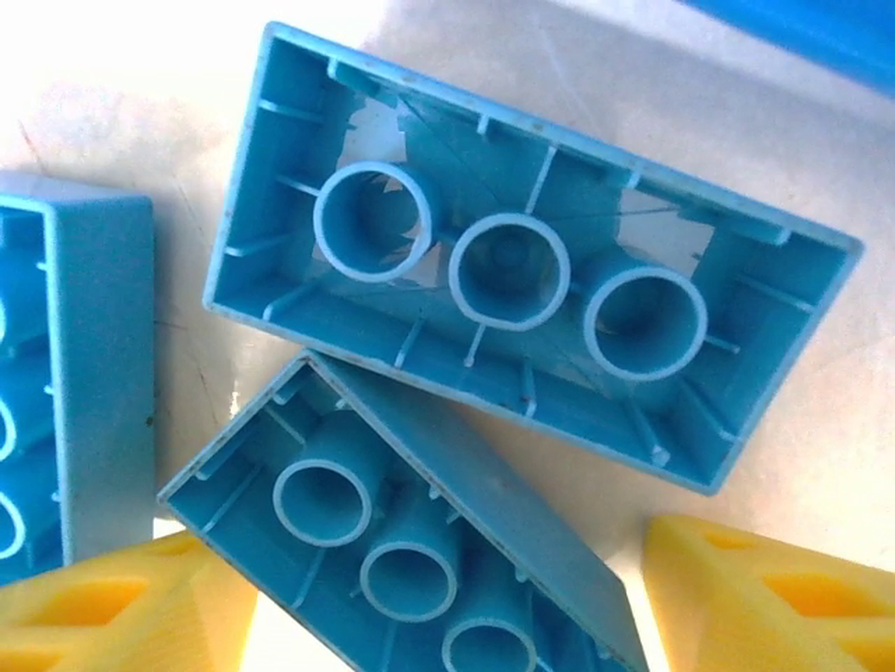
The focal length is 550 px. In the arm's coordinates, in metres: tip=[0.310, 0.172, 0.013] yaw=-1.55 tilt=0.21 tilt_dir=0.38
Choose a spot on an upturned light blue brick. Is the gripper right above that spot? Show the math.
Upturned light blue brick: at (406, 539)
Going straight down, the gripper lands at: (449, 545)
Gap right in the picture ≈ -0.005 m
Gap up in the picture ≈ 0.015 m
Picture right, in the arm's axes = (cos(yaw), sin(yaw)) = (cos(-1.55), sin(-1.55)) = (0.021, -1.000)
Picture up, in the arm's axes = (-sin(yaw), cos(yaw)) = (1.000, 0.021)
Move = gap right × picture right + gap up × picture up = -0.005 × (0.021, -1.000) + 0.015 × (1.000, 0.021) = (0.015, 0.005) m
Goal = tip + move = (0.310, 0.172) + (0.015, 0.005) = (0.325, 0.177) m
Distance to move = √(0.015² + 0.005²) = 0.016 m
Lined up (within 0.02 m)? 0.016 < 0.02, so yes
